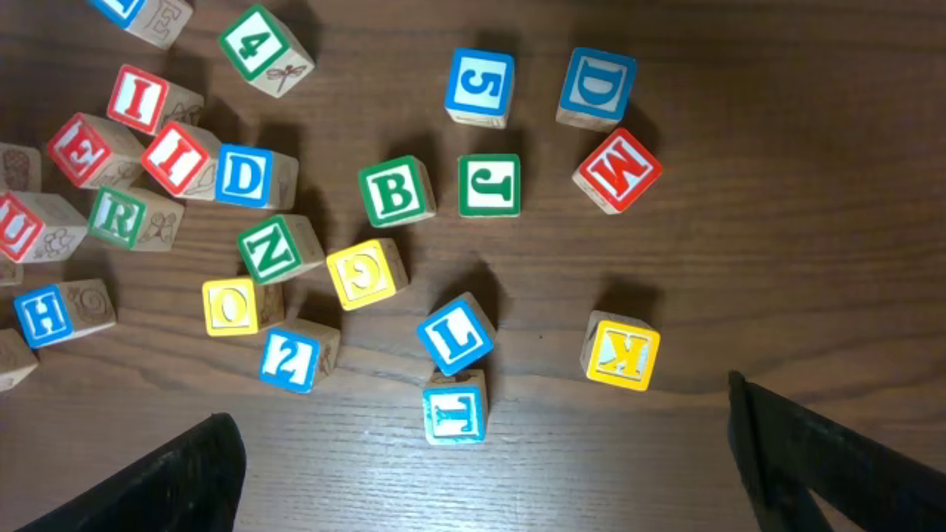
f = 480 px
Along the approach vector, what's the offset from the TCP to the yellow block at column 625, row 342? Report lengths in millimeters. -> 124mm.
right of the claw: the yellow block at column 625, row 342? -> Yes.
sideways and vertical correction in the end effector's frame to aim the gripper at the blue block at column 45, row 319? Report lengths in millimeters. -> Left 239mm, then down 69mm.
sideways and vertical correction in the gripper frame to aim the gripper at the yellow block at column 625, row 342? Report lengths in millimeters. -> Right 76mm, then down 60mm.
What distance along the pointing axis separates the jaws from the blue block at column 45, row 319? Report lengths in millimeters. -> 156mm.
